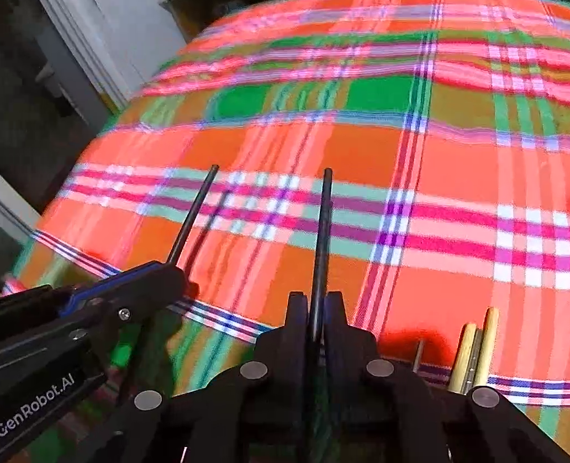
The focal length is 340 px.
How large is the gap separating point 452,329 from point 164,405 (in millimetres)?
109

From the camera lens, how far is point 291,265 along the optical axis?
0.16 m

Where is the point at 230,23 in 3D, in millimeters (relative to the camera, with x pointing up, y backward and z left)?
(306, -432, 87)

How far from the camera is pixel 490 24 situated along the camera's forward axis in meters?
0.23

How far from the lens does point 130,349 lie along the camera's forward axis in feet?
0.55

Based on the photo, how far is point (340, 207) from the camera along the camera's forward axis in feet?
0.56

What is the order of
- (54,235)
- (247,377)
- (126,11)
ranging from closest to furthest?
(247,377), (54,235), (126,11)

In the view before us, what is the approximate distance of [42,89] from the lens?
214.2 centimetres

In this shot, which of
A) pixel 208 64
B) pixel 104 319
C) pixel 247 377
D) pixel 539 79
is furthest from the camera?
pixel 208 64

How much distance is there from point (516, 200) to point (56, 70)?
211.9 cm

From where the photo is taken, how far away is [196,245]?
7.44 inches

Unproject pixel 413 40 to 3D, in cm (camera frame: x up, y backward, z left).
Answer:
(16.0, -23.7, -10.5)

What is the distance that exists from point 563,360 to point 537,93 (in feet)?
0.56

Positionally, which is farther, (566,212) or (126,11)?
(126,11)

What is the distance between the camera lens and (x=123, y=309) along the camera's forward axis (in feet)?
0.40

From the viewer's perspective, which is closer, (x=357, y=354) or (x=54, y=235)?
(x=357, y=354)

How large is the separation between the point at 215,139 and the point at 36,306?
0.17 m

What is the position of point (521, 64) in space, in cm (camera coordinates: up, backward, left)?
(12.1, -18.1, -17.1)

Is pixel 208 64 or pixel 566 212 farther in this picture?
pixel 208 64

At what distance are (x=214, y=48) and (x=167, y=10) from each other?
3.346 ft

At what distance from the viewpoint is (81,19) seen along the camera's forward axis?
82.5cm

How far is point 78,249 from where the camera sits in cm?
22.8

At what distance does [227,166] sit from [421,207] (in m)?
0.12
